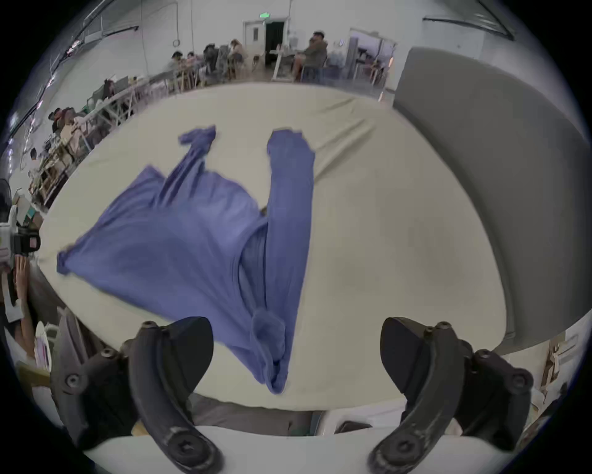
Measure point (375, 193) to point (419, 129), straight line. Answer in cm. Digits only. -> 71.4
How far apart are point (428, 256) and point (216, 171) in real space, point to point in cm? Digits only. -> 46.2
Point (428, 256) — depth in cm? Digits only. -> 26.8
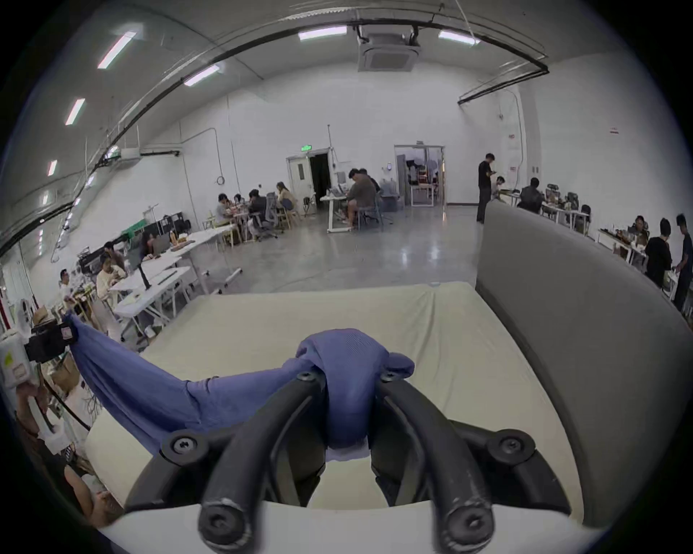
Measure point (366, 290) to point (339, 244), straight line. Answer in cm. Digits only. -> 249.3
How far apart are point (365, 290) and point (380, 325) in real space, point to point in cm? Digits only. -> 32.5
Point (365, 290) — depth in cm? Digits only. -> 119.5
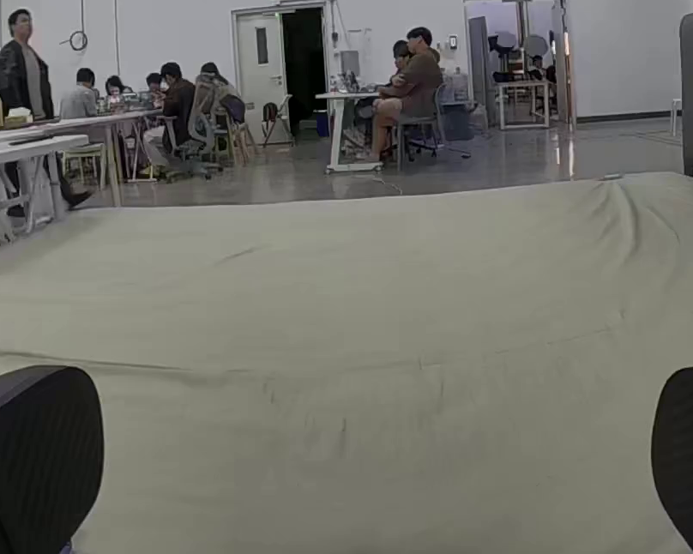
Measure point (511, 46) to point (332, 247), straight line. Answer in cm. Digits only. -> 693.9
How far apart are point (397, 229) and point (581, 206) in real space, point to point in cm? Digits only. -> 47.6
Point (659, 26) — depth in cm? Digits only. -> 606.3
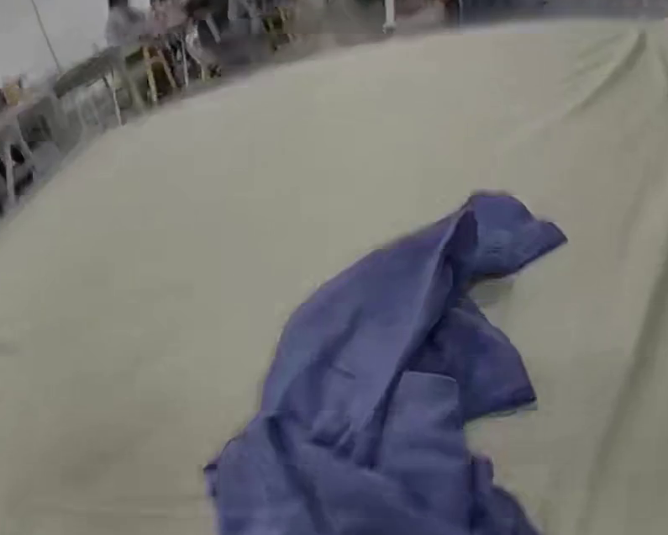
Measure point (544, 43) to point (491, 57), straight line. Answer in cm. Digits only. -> 13.1
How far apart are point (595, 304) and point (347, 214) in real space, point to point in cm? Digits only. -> 25.0
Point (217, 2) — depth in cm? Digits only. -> 407.1
